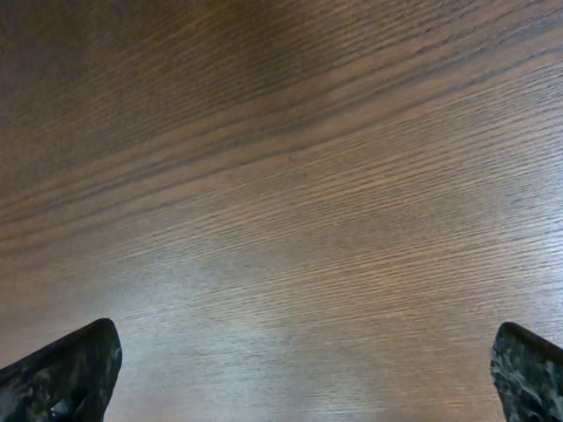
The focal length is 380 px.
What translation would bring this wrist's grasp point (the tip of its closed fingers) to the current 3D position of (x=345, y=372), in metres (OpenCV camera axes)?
(0.035, 0.067, 0.143)

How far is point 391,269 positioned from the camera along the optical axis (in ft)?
0.64

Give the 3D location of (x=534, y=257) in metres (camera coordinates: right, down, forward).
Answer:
(0.118, 0.022, 0.170)

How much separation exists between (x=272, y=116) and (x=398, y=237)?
8.5 cm

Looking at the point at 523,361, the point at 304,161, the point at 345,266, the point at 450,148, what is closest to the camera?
the point at 523,361

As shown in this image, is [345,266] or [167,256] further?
[167,256]

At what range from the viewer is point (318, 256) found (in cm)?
20.5

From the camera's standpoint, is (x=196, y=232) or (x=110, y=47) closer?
(x=110, y=47)

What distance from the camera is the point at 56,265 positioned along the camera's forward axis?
27.1cm

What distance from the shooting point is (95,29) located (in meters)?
0.18

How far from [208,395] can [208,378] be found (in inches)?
0.79

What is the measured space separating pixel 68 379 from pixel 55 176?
18.8 centimetres

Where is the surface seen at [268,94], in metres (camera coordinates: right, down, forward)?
(-0.006, -0.053, 0.174)

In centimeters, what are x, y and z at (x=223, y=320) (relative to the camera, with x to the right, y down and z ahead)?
(-3.7, 7.1, 24.8)

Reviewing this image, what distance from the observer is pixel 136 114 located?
0.20 meters

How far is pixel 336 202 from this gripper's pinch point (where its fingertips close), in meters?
0.10

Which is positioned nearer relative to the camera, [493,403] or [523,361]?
[523,361]

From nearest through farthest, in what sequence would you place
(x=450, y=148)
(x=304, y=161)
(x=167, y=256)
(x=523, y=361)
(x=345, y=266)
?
1. (x=523, y=361)
2. (x=450, y=148)
3. (x=304, y=161)
4. (x=345, y=266)
5. (x=167, y=256)

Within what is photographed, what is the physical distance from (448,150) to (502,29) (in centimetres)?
4.9

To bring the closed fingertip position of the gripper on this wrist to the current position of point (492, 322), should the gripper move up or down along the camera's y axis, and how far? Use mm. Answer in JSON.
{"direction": "down", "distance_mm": 24}

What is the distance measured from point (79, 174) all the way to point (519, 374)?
0.761ft

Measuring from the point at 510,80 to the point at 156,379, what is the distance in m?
0.30

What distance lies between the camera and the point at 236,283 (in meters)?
0.23

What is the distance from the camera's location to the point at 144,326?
274 millimetres

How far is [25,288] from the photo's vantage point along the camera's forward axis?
0.29m

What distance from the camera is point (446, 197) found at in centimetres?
17.0

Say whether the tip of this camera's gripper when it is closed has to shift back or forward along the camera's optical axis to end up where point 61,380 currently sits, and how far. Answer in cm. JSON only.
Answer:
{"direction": "back", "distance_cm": 1.8}
